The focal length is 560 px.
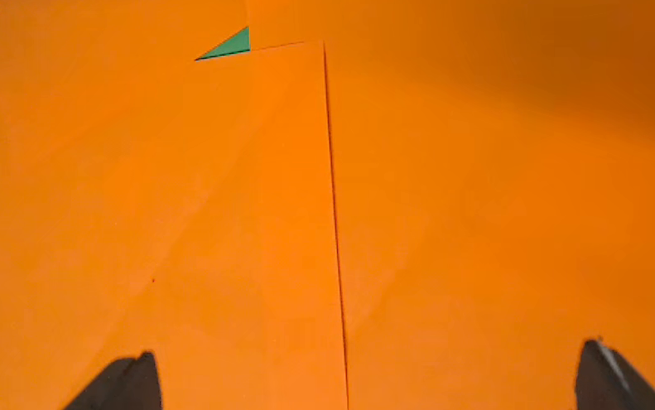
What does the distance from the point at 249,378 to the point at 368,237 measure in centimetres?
7.8

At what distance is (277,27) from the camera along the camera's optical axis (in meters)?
0.257

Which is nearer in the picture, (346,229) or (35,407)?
(346,229)

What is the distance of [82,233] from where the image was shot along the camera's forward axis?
0.293 metres

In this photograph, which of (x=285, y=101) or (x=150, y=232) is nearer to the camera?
(x=285, y=101)

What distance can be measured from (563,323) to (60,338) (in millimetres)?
233

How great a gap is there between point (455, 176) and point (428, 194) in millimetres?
13

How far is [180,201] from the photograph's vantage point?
0.900 ft

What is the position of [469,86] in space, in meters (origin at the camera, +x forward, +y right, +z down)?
(0.228, 0.061, -0.047)

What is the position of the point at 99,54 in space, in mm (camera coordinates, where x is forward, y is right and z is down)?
(291, -120, -75)

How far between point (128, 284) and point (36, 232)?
0.201ft

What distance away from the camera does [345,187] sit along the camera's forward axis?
24.7 cm

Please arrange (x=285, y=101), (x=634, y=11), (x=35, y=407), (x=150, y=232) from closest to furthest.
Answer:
1. (x=634, y=11)
2. (x=285, y=101)
3. (x=150, y=232)
4. (x=35, y=407)

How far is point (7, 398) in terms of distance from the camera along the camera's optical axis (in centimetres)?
30.6

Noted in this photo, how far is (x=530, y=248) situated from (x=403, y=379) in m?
0.071

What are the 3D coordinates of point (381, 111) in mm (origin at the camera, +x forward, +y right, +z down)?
(241, 24, -39)

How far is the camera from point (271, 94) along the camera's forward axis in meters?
0.258

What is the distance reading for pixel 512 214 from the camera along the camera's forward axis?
0.224 metres

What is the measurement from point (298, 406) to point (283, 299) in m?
0.040

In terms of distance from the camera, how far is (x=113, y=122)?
0.288m

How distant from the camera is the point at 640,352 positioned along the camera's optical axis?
210 millimetres

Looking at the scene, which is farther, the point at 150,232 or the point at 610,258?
the point at 150,232

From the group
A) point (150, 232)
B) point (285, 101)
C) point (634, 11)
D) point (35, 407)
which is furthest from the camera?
point (35, 407)
